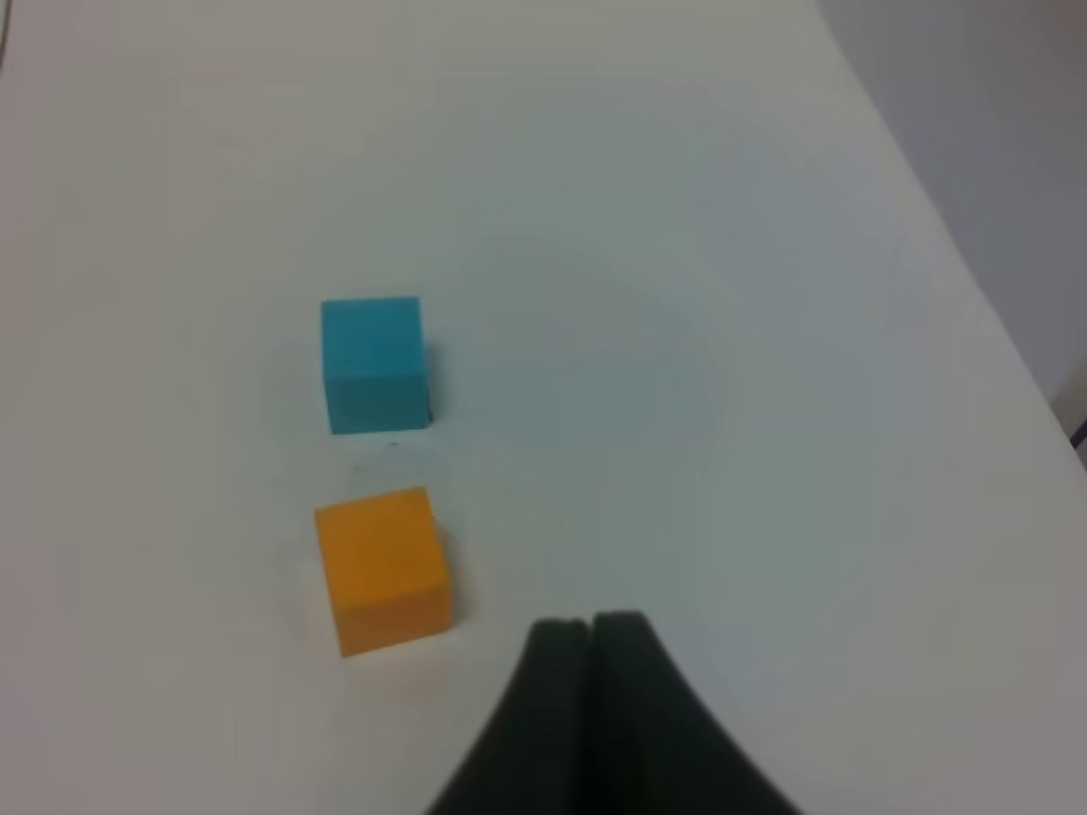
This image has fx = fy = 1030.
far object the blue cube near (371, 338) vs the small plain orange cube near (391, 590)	The blue cube
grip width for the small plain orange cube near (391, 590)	4.0 cm
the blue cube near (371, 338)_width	4.1 cm
